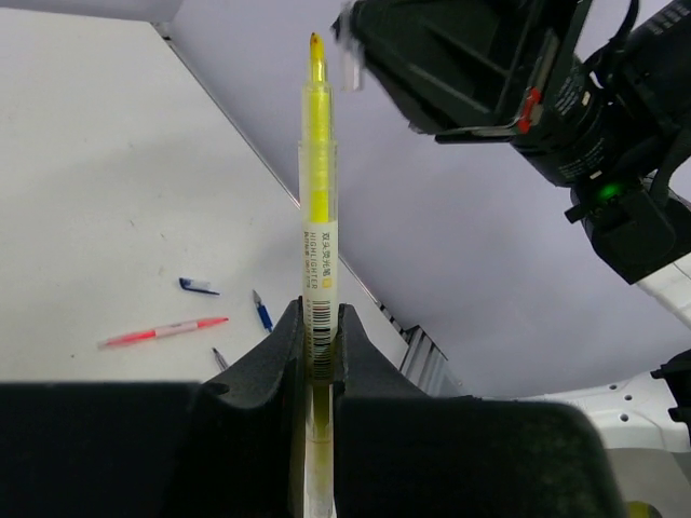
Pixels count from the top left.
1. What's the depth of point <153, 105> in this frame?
In this image, the depth of point <153, 105> is roughly 59.3 cm.
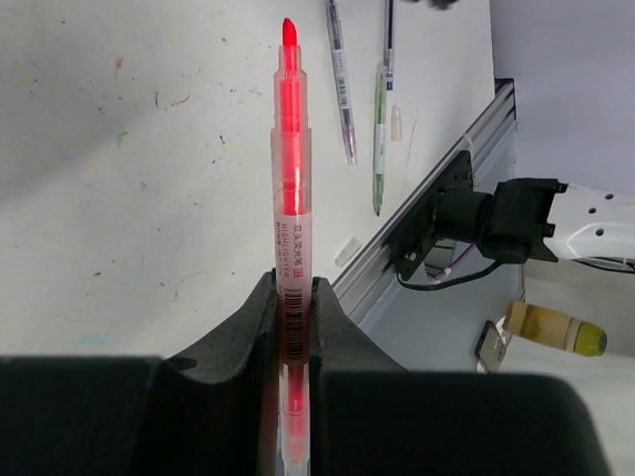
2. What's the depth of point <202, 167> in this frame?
In this image, the depth of point <202, 167> is roughly 28.6 cm.
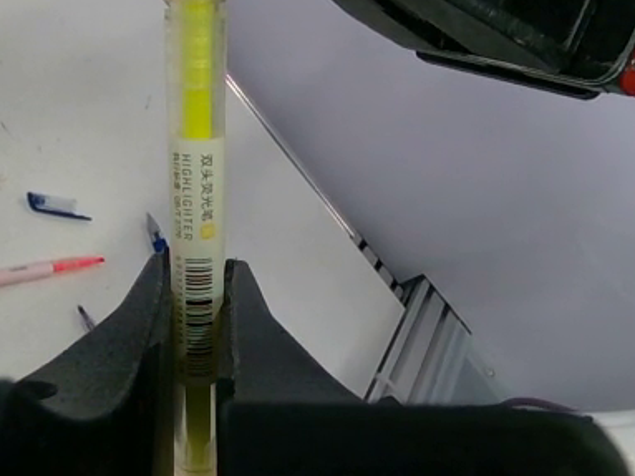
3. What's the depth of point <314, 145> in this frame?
In this image, the depth of point <314, 145> is roughly 74.7 cm.
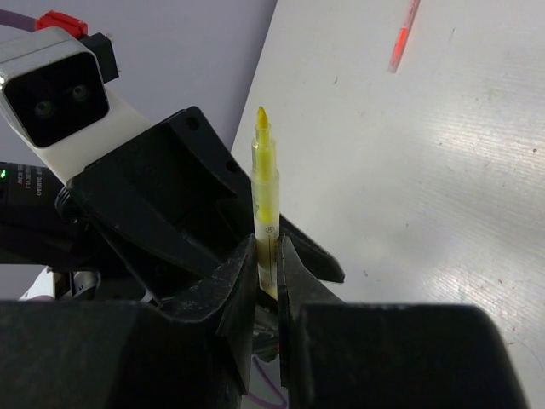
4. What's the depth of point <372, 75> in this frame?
In this image, the depth of point <372, 75> is roughly 45.0 cm.
